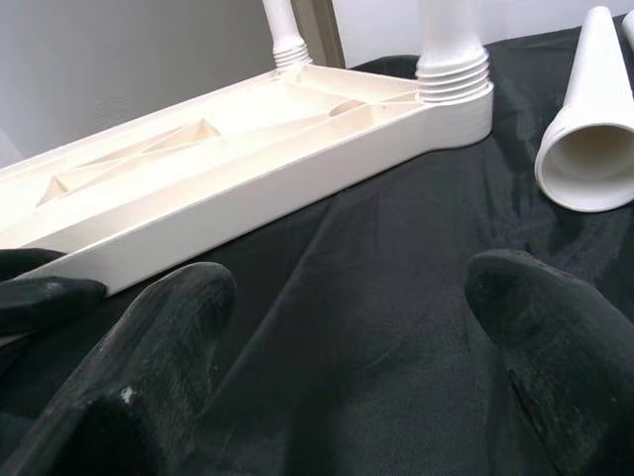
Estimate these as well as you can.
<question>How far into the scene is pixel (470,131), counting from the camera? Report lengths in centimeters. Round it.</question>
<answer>About 24cm from the camera.</answer>
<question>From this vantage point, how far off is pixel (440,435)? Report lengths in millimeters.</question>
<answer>108mm, roughly.</answer>
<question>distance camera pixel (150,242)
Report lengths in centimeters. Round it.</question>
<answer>Somewhere near 20cm.</answer>
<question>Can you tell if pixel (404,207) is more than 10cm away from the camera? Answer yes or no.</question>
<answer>yes</answer>
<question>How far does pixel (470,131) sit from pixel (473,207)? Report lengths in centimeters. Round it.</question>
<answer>Straight line: 7cm.</answer>
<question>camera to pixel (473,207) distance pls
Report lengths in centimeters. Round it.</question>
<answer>Roughly 20cm from the viewpoint.</answer>
